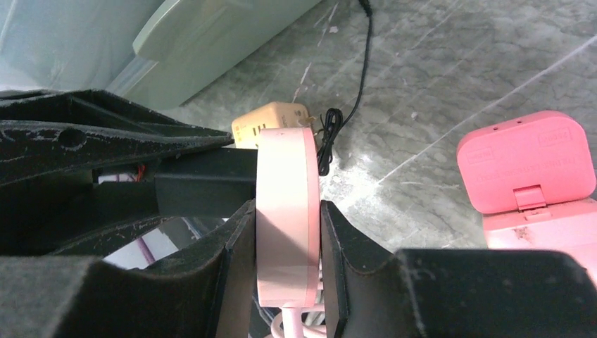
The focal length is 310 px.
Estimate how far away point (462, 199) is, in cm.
24.2
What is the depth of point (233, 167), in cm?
14.8
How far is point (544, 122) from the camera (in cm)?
17.1
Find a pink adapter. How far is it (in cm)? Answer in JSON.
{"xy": [525, 163], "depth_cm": 18.1}
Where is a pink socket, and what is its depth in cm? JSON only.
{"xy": [286, 200], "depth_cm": 13.1}
